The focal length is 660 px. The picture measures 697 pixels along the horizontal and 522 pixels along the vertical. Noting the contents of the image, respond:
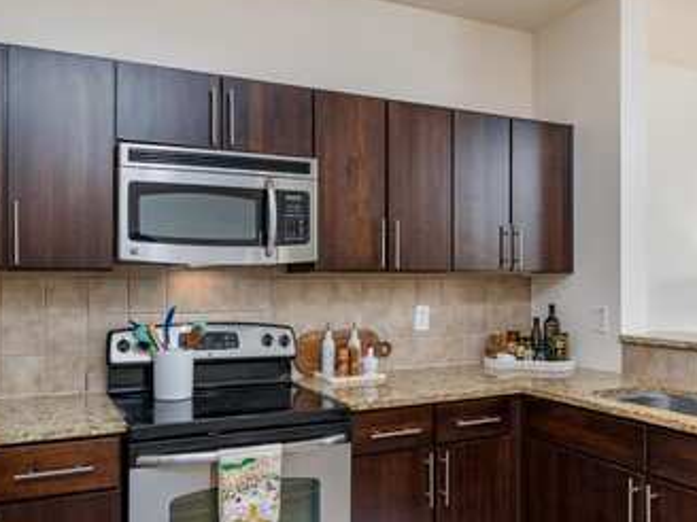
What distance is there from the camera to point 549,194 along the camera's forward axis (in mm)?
3254

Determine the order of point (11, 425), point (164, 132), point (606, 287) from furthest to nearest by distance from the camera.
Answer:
point (606, 287)
point (164, 132)
point (11, 425)

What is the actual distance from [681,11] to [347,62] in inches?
67.3

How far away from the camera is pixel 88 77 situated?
2342mm

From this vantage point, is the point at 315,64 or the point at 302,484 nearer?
the point at 302,484

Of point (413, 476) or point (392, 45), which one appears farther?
point (392, 45)

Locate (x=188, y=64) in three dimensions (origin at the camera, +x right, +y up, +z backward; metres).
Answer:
(-0.68, 0.83, -2.86)

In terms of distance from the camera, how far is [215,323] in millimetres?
2790

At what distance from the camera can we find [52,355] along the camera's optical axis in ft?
8.34

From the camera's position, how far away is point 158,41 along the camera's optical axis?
2.81 metres

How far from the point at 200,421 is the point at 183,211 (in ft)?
2.60

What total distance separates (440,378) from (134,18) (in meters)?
2.01

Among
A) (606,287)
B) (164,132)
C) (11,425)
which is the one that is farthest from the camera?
(606,287)

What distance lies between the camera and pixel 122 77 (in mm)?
2388

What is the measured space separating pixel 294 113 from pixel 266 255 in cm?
59

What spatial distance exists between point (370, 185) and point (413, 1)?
109cm

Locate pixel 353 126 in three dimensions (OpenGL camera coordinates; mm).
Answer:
(23, 564, -2808)

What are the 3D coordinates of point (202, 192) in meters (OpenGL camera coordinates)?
(-0.54, 0.25, -2.47)

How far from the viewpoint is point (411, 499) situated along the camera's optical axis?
253 centimetres

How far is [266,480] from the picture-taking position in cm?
214

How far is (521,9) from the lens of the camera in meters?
3.38

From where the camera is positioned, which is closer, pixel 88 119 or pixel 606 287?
pixel 88 119

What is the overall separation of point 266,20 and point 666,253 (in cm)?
270
